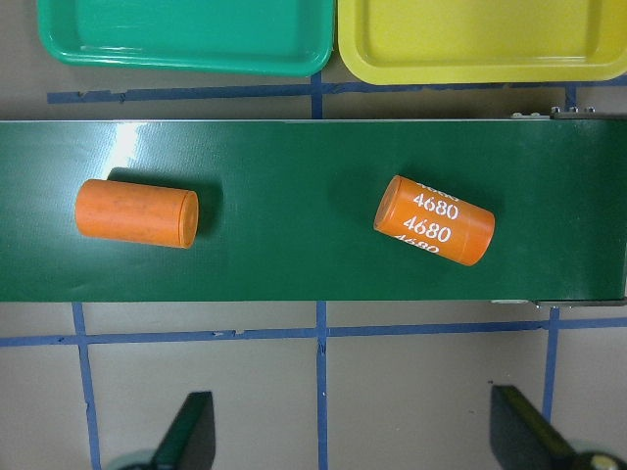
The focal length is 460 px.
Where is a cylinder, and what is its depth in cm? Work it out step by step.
Position in the image: (416, 214)
Edges: (381, 200), (489, 243)
Size in the image = √((489 − 381)² + (243 − 200)²) = 116 px
Physical size ≈ 8.7 cm
Distance from the camera = focal length × physical size / size in the image = 460 × 8.7 / 116 = 34.5 cm
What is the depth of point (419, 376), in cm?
47.5
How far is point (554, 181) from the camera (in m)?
0.366
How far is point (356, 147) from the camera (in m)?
0.361
